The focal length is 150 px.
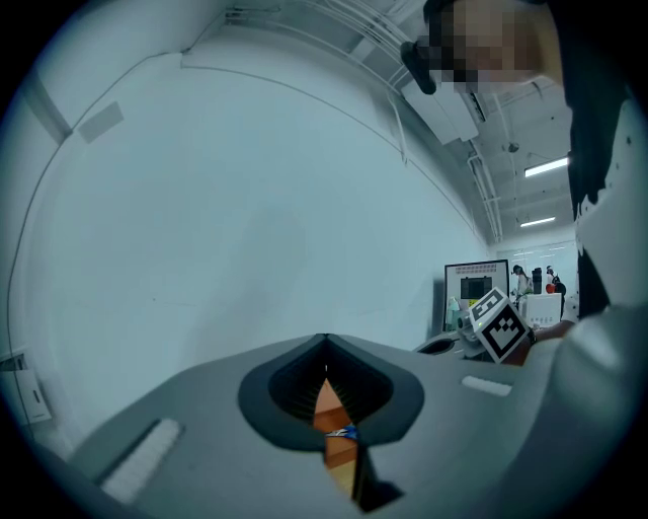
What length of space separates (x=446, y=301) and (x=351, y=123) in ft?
4.418

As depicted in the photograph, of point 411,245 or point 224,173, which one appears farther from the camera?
point 411,245

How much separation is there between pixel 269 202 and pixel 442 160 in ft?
10.285

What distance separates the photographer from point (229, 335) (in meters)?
0.383

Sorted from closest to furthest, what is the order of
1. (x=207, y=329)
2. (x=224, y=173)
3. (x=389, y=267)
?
1. (x=207, y=329)
2. (x=224, y=173)
3. (x=389, y=267)

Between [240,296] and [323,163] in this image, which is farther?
[323,163]

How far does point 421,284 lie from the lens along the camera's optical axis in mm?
909

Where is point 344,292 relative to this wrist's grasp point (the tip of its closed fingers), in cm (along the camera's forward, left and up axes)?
(48.6, -7.7, -8.4)

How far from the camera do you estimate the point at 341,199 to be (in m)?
0.654

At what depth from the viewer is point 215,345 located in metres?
0.358

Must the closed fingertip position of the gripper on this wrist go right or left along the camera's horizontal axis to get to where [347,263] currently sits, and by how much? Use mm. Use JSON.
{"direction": "right", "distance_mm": 93}

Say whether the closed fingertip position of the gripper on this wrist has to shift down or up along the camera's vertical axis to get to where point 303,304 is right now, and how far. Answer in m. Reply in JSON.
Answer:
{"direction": "down", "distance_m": 0.107}

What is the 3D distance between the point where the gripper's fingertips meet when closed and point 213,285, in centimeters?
42.6

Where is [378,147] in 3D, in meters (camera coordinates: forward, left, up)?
(0.891, -0.380, 0.766)

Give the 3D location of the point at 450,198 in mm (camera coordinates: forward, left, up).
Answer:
(1641, -1711, 809)

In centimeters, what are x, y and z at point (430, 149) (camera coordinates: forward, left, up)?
(169.6, -158.3, 160.0)

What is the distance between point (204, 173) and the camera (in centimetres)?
39.2

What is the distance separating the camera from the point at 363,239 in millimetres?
686

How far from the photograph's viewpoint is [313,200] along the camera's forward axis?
58.2cm

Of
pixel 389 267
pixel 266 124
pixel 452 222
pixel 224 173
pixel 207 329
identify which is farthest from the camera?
pixel 452 222

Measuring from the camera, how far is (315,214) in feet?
1.895

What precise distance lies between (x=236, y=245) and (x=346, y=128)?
0.922 metres

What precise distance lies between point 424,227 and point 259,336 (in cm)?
124.3

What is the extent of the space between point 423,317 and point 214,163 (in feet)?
4.493

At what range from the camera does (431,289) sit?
982 millimetres

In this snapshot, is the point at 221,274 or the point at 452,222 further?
the point at 452,222

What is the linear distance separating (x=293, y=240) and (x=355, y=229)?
299mm
